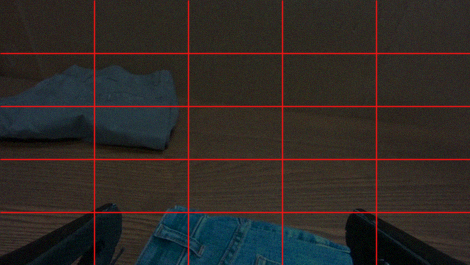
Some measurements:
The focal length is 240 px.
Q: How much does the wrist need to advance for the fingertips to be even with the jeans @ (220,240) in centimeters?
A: 12
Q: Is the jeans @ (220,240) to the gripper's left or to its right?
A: left
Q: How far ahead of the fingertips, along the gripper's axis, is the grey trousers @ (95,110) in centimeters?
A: 30
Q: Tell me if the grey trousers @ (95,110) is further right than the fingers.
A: no
